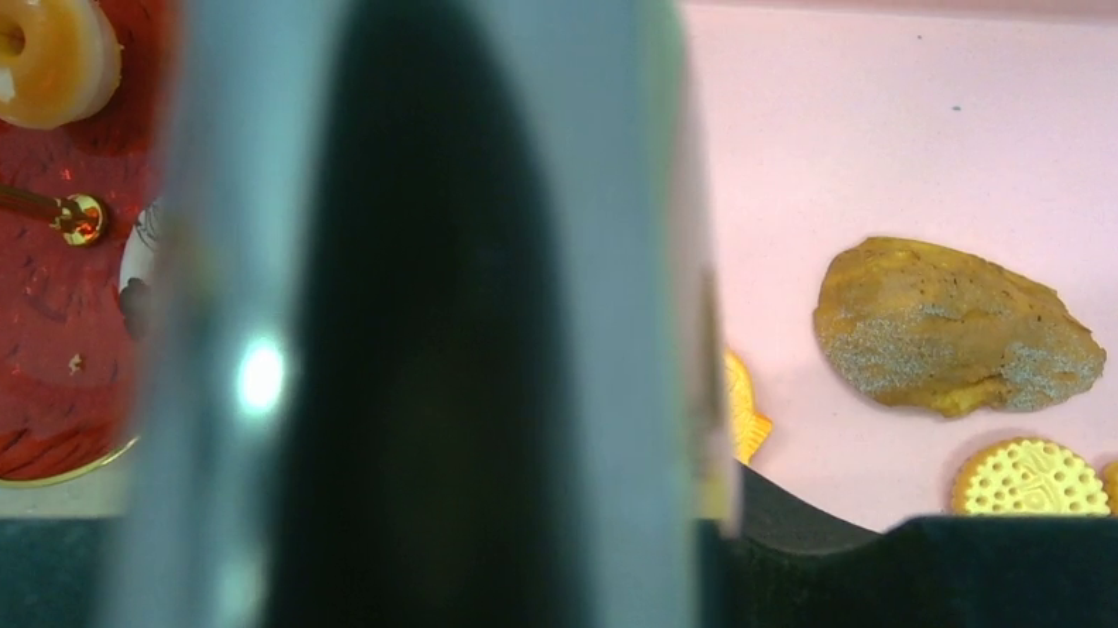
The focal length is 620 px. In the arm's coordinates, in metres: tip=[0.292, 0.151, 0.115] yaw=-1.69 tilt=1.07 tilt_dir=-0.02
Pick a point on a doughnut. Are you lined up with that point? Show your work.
Doughnut: pixel (45, 45)
Spot straight below the gripper: (624, 424)
Gap right in the picture ≈ -0.236 m
Gap up in the picture ≈ 0.159 m
Picture right, in the arm's axes = (cos(yaw), sin(yaw)) = (cos(-1.69), sin(-1.69)) = (-0.119, -0.993)
Picture up, in the arm's axes = (-sin(yaw), cos(yaw)) = (0.993, -0.119)
Move = gap right × picture right + gap up × picture up = -0.236 × (-0.119, -0.993) + 0.159 × (0.993, -0.119) = (0.186, 0.215) m
Target = tip + move = (0.292, 0.151) + (0.186, 0.215) = (0.478, 0.366) m
Length of the move = √(0.186² + 0.215²) = 0.284 m
Lined up (within 0.02 m)? 0.284 ≥ 0.02, so no
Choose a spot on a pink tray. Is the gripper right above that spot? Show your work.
Pink tray: pixel (964, 133)
Spot straight below the gripper: (624, 424)
Gap right in the picture ≈ 0.134 m
Gap up in the picture ≈ 0.110 m
Picture right, in the arm's axes = (cos(yaw), sin(yaw)) = (cos(-1.69), sin(-1.69)) = (-0.119, -0.993)
Picture up, in the arm's axes = (-sin(yaw), cos(yaw)) = (0.993, -0.119)
Move = gap right × picture right + gap up × picture up = 0.134 × (-0.119, -0.993) + 0.110 × (0.993, -0.119) = (0.093, -0.146) m
Target = tip + move = (0.292, 0.151) + (0.093, -0.146) = (0.385, 0.005) m
Length of the move = √(0.093² + (-0.146)²) = 0.173 m
Lined up (within 0.02 m)? 0.173 ≥ 0.02, so no
